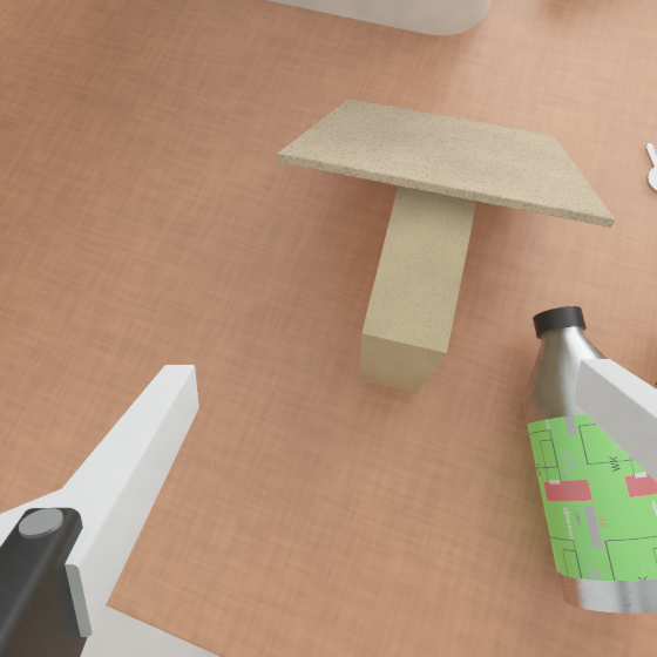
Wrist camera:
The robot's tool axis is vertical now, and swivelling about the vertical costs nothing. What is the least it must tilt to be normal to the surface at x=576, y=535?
54°
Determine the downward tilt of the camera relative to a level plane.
73°
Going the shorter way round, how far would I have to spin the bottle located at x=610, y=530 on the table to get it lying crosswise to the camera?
85°
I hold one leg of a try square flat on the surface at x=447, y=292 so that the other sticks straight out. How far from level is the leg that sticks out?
90°
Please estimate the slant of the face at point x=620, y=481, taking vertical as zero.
88°
